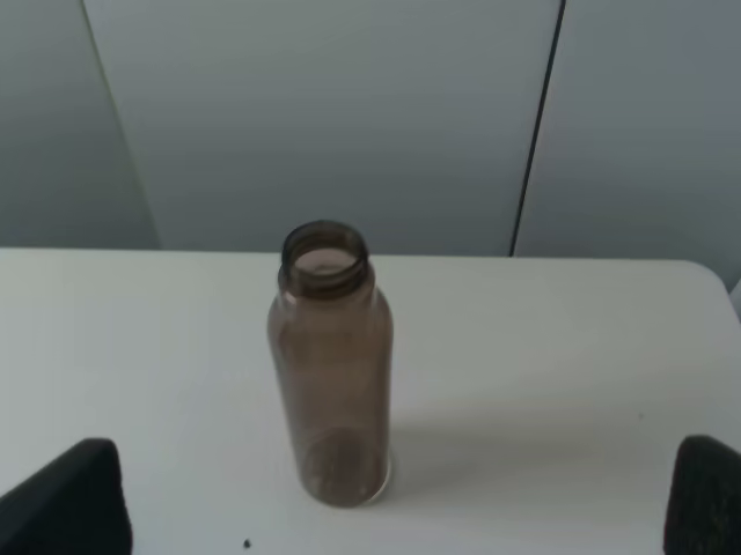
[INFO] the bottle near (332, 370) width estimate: 5.9 cm
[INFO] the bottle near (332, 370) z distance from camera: 33.9 cm
